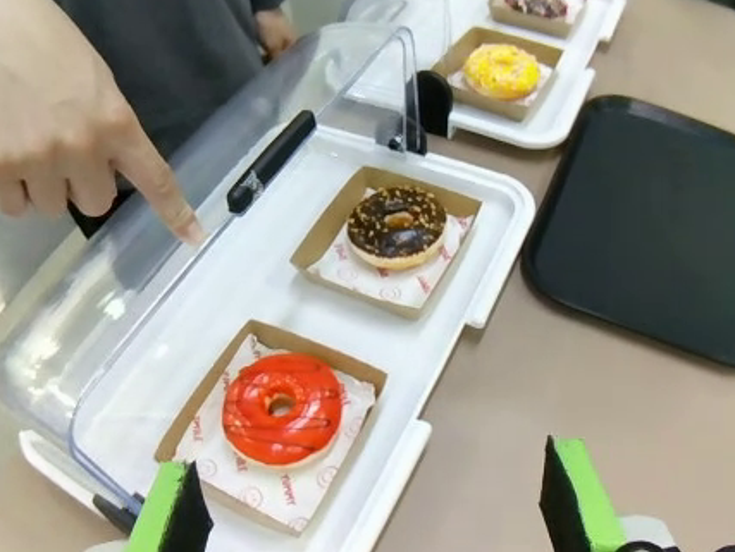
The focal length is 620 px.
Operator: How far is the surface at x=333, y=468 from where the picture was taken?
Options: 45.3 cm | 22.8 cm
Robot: 45.3 cm
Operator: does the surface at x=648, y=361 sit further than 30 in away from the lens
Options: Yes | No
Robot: No
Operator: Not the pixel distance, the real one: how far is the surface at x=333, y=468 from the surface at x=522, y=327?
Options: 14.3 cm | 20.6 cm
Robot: 20.6 cm
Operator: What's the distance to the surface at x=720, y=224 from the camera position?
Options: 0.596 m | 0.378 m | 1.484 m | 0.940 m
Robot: 0.596 m
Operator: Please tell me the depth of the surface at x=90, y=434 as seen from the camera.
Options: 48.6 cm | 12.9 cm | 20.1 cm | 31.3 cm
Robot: 48.6 cm
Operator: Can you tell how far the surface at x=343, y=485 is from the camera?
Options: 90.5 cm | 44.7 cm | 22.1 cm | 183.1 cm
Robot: 44.7 cm
